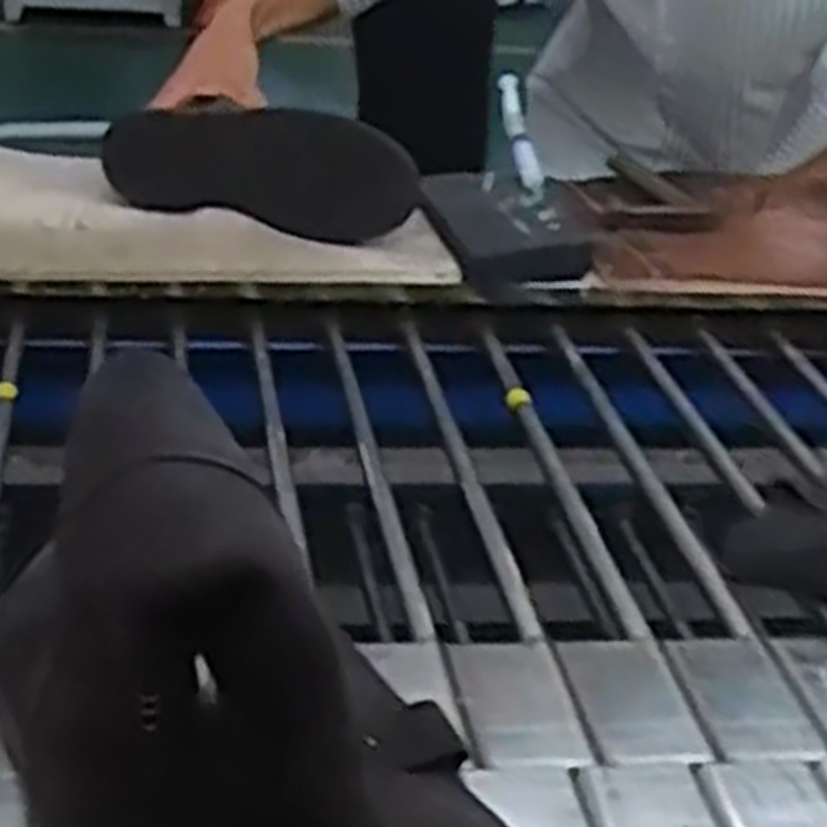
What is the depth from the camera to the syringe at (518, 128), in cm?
118.6
